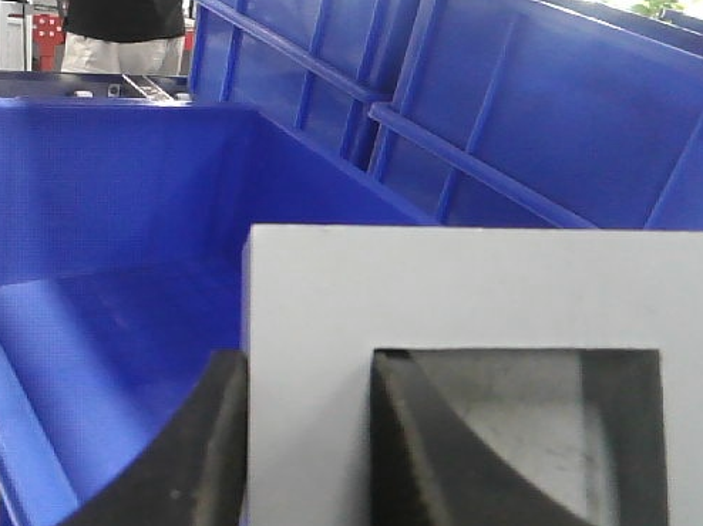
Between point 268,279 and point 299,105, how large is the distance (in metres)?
0.858

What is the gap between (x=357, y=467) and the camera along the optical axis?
0.113m

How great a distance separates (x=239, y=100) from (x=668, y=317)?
987 millimetres

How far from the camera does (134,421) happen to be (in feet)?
1.677

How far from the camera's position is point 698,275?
0.417ft

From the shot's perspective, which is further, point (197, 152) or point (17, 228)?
point (197, 152)

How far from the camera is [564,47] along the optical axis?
0.624m

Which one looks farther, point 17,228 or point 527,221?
point 527,221

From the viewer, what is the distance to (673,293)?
0.126 meters

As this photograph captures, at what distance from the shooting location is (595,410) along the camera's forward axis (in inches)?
5.12

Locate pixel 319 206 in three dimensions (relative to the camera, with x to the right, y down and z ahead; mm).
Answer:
(-28, -50, 623)

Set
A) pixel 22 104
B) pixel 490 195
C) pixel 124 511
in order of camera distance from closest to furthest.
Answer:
pixel 124 511 < pixel 22 104 < pixel 490 195

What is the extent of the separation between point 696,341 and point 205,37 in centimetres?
108.0

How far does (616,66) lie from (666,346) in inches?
20.79

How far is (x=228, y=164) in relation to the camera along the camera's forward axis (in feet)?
2.249

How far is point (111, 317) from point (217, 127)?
20.1cm

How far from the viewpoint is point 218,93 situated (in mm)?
1100

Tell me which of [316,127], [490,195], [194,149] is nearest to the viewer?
[194,149]

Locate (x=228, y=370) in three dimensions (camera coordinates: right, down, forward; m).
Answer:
(-0.020, 0.017, 0.112)

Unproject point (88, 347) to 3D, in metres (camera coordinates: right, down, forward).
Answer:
(-0.212, 0.068, 0.562)

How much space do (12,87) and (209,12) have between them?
319 mm

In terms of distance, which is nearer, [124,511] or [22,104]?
[124,511]

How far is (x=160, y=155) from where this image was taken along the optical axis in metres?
0.630
